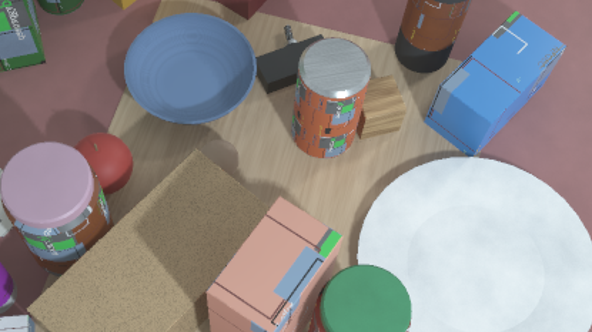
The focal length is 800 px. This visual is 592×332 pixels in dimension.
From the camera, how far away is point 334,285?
2.049ft

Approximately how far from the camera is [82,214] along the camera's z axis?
2.183 ft

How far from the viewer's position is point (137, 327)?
2.171ft

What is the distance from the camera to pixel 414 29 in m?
0.839

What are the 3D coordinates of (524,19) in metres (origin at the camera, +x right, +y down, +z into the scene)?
(0.230, -0.147, 0.842)

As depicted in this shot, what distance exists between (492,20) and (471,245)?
0.923 feet

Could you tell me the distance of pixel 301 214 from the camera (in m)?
0.627

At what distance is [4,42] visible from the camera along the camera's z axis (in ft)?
2.692

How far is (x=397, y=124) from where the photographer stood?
2.757 feet

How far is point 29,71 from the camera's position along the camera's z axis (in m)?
0.863

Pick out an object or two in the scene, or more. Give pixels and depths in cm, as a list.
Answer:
- can (330, 96): 72.9 cm
- box (149, 277): 68.3 cm

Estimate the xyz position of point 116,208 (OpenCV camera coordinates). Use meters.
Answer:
(-0.179, 0.043, 0.793)
